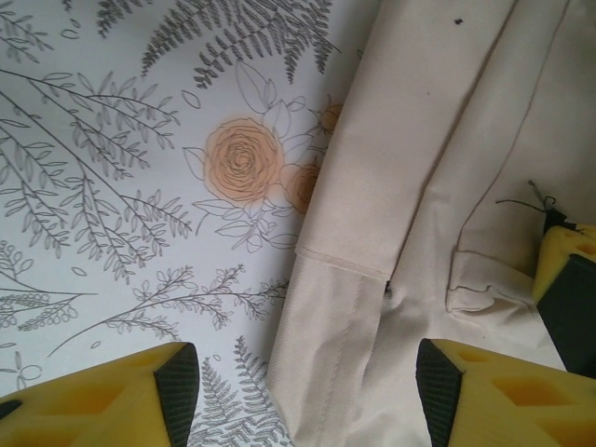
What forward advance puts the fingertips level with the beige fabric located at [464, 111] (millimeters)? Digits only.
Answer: 117
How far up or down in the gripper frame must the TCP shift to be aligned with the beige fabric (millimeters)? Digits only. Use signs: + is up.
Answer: 44
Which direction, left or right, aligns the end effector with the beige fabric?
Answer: right
